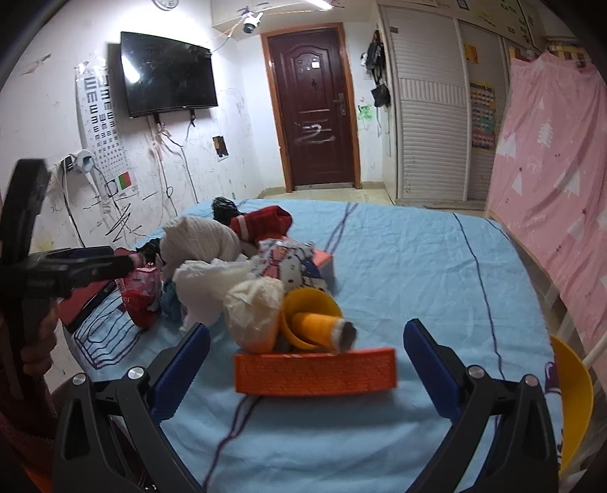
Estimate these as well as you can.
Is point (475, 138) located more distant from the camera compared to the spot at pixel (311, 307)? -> Yes
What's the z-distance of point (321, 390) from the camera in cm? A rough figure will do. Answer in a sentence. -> The picture puts point (321, 390) at a depth of 11 cm.
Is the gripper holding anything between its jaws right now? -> No, its jaws are open and it isn't holding anything.
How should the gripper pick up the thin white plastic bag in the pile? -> Pinch it gently and lift it slowly so the thin plastic doesn't tear or drag other items along.
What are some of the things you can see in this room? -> There is a pile of mixed items on a bed with a blue sheet, a wall-mounted TV, a dark red door, white closet doors, a wall chart and a pink curtain.
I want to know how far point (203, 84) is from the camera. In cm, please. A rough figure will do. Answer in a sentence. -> Measured from the camera, point (203, 84) is 121 cm away.
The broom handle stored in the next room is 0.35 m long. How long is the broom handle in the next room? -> The broom handle is 0.35 m long.
